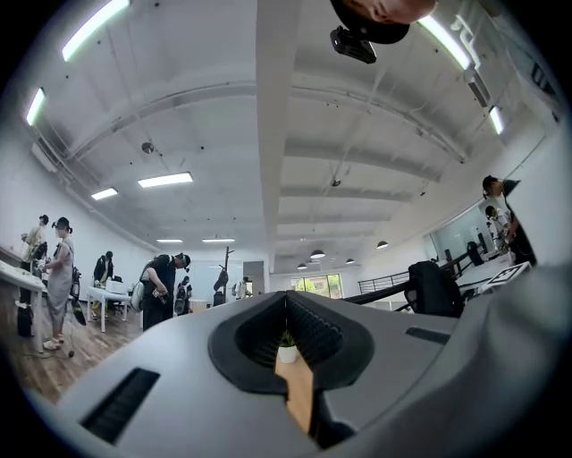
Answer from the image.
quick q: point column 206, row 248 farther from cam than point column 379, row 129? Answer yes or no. yes
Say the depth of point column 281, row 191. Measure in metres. 3.49 metres or so.
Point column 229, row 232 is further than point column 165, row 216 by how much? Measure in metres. Around 1.47 metres, I think.
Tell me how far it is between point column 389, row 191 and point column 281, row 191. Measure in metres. ~3.61 metres
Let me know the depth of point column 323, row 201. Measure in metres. It's about 4.07 metres away.
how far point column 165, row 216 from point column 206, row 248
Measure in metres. Around 1.98 metres, point to point.
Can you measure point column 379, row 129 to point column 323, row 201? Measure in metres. roughly 2.47 metres
